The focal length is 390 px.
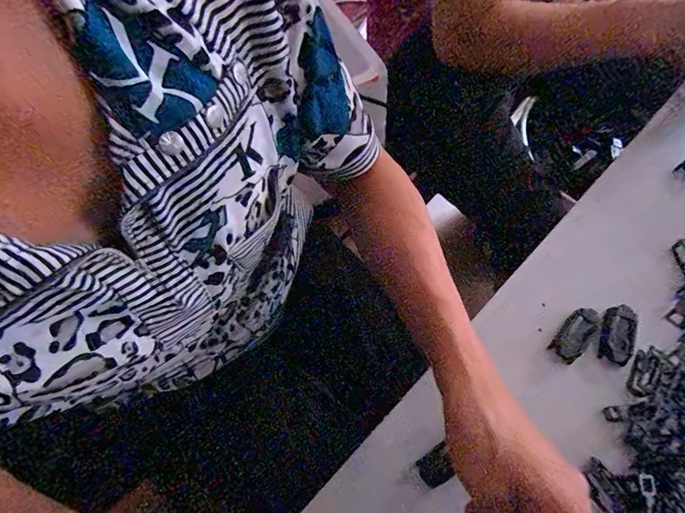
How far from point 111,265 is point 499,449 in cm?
24.0

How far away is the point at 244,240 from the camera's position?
272 millimetres

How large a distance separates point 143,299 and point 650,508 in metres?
0.370

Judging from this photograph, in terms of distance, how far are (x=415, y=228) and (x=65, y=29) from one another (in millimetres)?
233

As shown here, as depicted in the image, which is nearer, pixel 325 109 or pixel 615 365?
pixel 325 109

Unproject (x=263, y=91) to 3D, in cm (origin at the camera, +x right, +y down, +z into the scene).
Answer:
(-4.9, -10.2, 24.9)

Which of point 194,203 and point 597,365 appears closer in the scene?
point 194,203

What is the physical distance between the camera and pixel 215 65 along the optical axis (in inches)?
8.01

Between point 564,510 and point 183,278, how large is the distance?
0.821 feet

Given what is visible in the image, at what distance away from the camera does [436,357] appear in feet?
0.849

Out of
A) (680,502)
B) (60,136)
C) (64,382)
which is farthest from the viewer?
(680,502)

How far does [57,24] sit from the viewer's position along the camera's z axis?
0.519ft

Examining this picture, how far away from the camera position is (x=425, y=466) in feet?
0.976

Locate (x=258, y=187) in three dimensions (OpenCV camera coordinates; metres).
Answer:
(-0.056, -0.046, 0.267)

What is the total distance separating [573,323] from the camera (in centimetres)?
32.3

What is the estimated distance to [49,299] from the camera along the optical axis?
212 millimetres

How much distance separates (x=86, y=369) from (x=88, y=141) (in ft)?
0.436

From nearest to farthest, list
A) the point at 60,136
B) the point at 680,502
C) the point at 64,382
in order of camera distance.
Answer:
the point at 60,136 → the point at 64,382 → the point at 680,502

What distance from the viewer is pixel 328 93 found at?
0.276m

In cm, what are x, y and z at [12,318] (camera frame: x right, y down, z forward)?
(-16.6, 3.2, 20.4)

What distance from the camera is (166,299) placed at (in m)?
0.252

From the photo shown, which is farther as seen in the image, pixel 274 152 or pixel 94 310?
pixel 274 152
